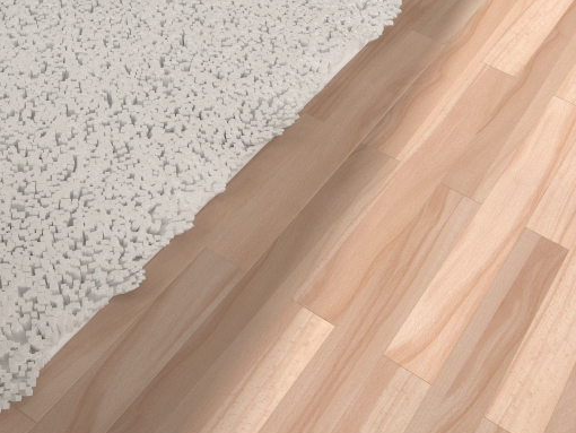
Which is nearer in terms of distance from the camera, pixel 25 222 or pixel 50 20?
pixel 25 222

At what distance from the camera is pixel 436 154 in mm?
1987

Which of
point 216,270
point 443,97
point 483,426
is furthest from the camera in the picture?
point 443,97

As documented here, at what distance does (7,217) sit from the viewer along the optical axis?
1.66 metres

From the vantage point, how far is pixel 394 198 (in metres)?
1.89

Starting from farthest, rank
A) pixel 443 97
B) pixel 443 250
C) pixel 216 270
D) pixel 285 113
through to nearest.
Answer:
pixel 443 97, pixel 285 113, pixel 443 250, pixel 216 270

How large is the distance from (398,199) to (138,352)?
58 centimetres

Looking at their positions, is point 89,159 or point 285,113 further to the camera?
point 285,113

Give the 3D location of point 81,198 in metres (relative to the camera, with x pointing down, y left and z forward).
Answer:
(-0.03, 0.35, 1.72)

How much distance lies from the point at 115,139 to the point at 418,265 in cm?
59

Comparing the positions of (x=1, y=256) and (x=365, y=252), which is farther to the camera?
(x=365, y=252)

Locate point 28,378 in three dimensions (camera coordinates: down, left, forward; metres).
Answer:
(0.23, 0.38, 1.49)

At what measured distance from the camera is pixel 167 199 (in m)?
1.75

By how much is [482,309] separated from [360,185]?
32 centimetres

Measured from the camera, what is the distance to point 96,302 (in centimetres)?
159

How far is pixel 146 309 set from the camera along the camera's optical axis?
1.63 meters

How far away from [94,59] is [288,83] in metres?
0.40

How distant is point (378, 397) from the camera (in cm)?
159

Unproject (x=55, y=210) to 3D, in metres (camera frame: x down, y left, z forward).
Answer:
(-0.01, 0.39, 1.68)

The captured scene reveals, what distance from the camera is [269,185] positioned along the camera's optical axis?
73.0 inches

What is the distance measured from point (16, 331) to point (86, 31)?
0.74 metres

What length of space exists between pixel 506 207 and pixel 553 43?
0.59 m

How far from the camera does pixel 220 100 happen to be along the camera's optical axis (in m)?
1.94
